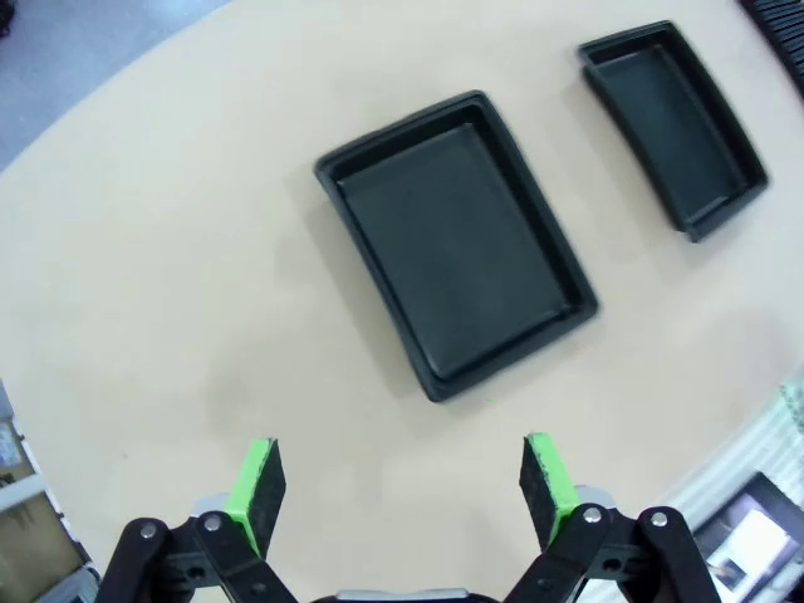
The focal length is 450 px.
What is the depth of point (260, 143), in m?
0.328
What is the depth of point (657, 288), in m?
0.337
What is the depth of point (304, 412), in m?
0.323
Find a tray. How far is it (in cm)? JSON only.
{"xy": [440, 201], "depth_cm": 33.0}
